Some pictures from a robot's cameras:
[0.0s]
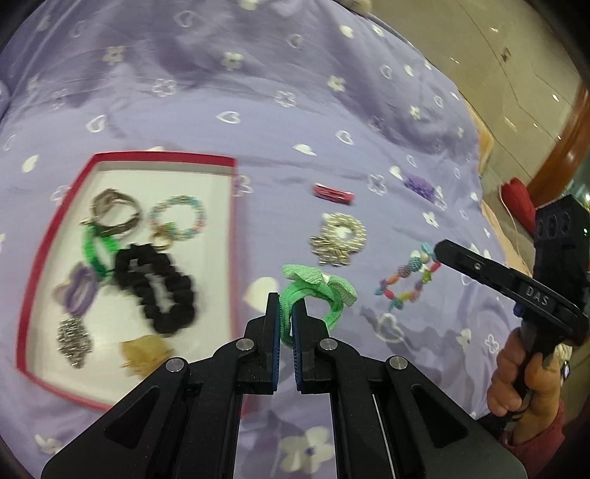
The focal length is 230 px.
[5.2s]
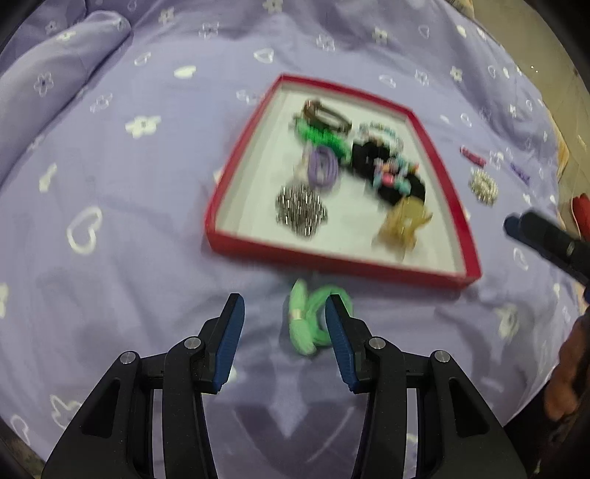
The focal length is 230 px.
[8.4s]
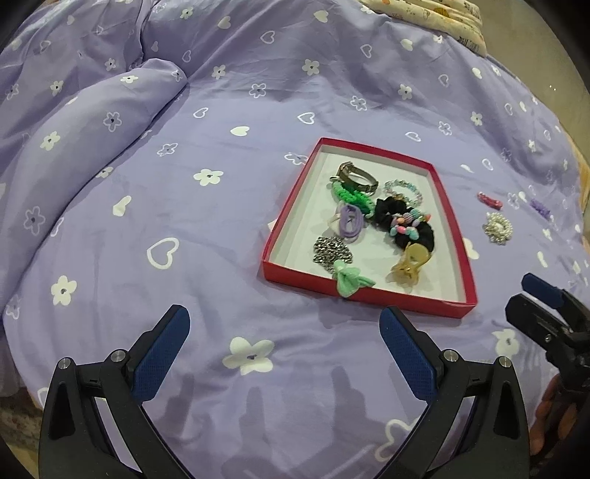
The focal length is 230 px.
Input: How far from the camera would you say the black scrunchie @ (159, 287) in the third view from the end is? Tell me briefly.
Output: 6.6 inches or so.
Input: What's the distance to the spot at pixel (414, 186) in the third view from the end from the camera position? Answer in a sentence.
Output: It's about 16.6 inches away.
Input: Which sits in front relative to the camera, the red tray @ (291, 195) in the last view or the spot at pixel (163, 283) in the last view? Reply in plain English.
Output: The spot at pixel (163, 283) in the last view, it seems.
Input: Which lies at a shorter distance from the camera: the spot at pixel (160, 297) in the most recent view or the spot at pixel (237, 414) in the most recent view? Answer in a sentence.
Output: Pretty sure it's the spot at pixel (237, 414) in the most recent view.
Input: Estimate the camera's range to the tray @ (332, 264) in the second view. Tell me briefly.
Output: About 5.3 inches.
